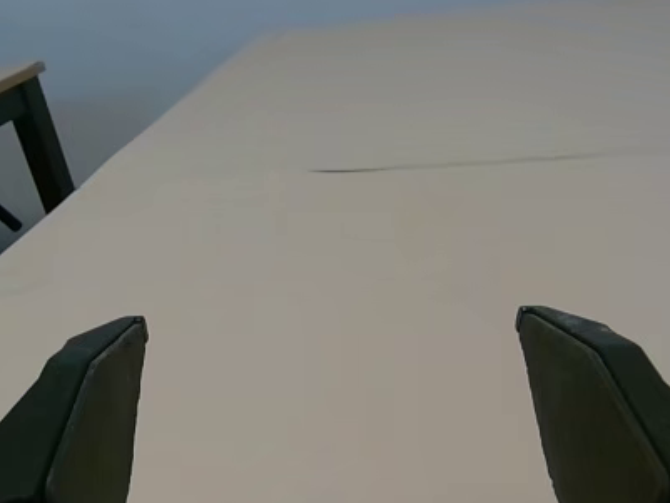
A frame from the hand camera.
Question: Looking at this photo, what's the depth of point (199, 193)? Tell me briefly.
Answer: Along the camera's viewing axis, point (199, 193) is 18.2 in out.

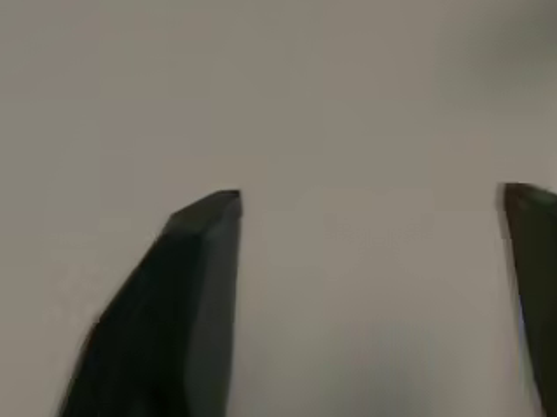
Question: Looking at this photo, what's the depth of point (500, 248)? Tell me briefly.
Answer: Along the camera's viewing axis, point (500, 248) is 9.3 in out.

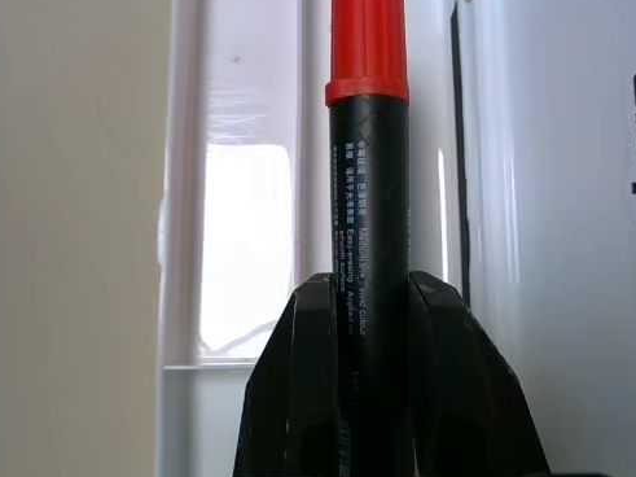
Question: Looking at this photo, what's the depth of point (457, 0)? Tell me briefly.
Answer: Along the camera's viewing axis, point (457, 0) is 6.5 in out.

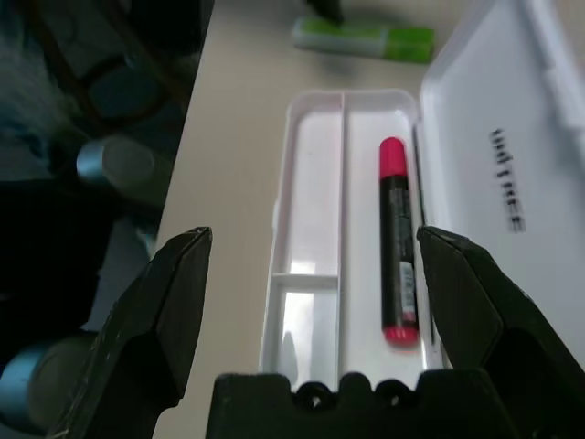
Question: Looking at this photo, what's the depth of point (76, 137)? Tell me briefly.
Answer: Along the camera's viewing axis, point (76, 137) is 24.5 in out.

